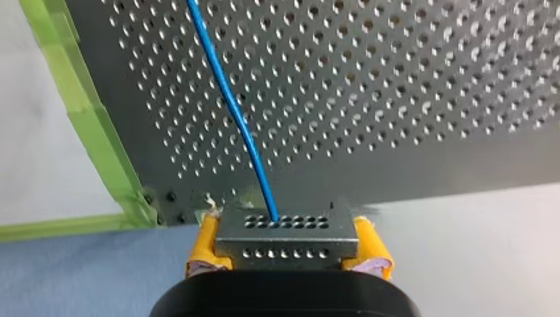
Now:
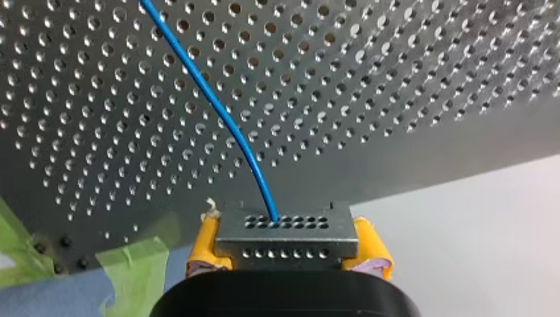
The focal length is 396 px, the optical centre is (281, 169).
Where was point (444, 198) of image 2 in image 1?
[533, 200]
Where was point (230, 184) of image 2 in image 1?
[325, 162]
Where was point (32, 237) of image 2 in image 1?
[144, 188]
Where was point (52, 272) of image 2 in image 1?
[154, 223]
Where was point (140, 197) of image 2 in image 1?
[243, 164]
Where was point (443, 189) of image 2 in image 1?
[534, 191]
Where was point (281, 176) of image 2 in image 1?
[375, 160]
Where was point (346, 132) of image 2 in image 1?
[446, 124]
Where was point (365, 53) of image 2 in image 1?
[479, 49]
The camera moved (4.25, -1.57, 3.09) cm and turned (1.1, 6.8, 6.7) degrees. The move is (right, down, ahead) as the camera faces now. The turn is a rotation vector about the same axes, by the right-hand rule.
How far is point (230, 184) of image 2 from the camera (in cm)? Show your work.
Match in image 1: (325, 162)
Lens distortion: small
With the camera's turn undone = (325, 162) rotated by (-1.1, -6.8, -6.7) degrees = (277, 167)
Shift in x = 277 - 230 = 47 px
Pixels from centre = 277 - 281 = -4 px
Depth = (focal length * move right - pixels from centre * move ahead) / shift = (396 * 4.25 - (-4) * 3.09) / 47 = (1683 - (-12.36)) / 47 = 1695.36 / 47 = 36.1 cm
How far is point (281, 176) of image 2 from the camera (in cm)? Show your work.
Match in image 1: (375, 160)
Lens distortion: small
With the camera's turn undone = (375, 160) rotated by (-1.1, -6.8, -6.7) degrees = (325, 160)
Shift in x = 325 - 281 = 44 px
Pixels from centre = 325 - 281 = 44 px
Depth = (focal length * move right - pixels from centre * move ahead) / shift = (396 * 4.25 - 44 * 3.09) / 44 = (1683 - 135.96) / 44 = 1547.04 / 44 = 35.2 cm
